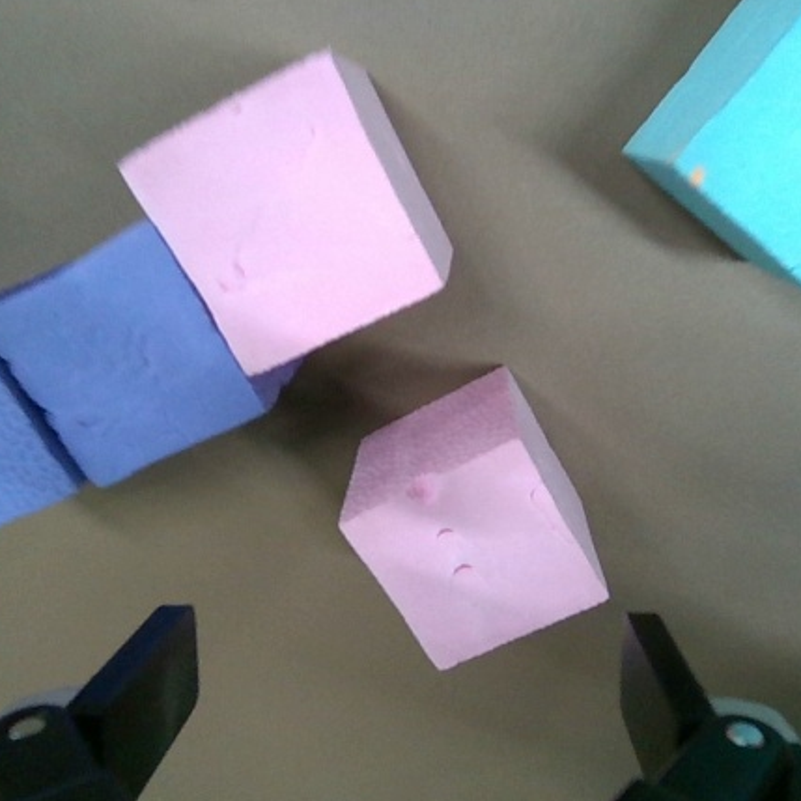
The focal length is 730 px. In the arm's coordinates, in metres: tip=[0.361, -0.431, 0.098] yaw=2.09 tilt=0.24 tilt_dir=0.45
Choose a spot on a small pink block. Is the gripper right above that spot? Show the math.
Small pink block: at (463, 518)
Spot straight below the gripper: (423, 534)
Error right in the image ~ 0.012 m
Error up in the image ~ 0.006 m
Image right, in the arm's axes = (cos(yaw), sin(yaw)) = (cos(2.09), sin(2.09)) = (-0.496, 0.868)
Image up, in the arm's axes = (-sin(yaw), cos(yaw)) = (-0.868, -0.496)
Move = error right * image right + error up * image up = 0.012 * (-0.496, 0.868) + 0.006 * (-0.868, -0.496) = (-0.011, 0.007) m
Target = tip + move = (0.361, -0.431) + (-0.011, 0.007) = (0.350, -0.424) m
Length of the move = sqrt((-0.011)**2 + 0.007**2) = 0.013 m
Lined up (within 0.02 m)? 0.013 < 0.02, so yes
